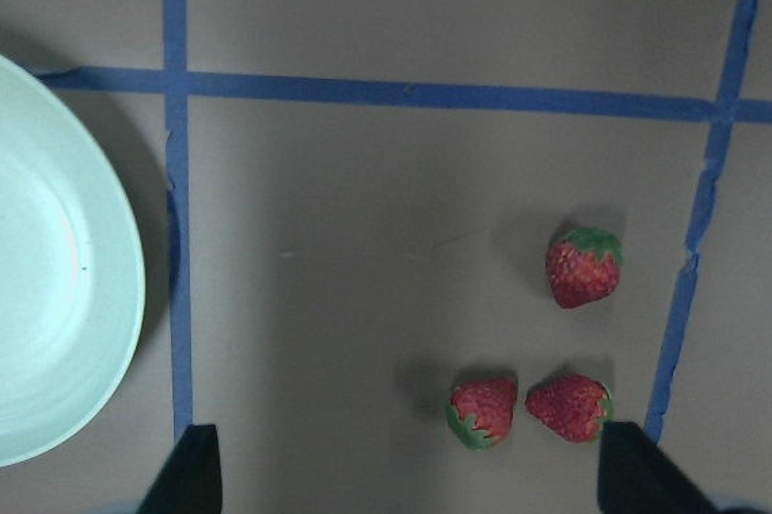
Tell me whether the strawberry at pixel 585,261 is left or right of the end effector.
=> For the strawberry at pixel 585,261, it's right.
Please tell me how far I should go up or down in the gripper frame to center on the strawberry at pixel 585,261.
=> You'd move 2.8cm up.
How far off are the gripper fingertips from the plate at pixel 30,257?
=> Close to 21.1cm.
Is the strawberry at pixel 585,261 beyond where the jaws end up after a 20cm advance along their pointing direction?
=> no
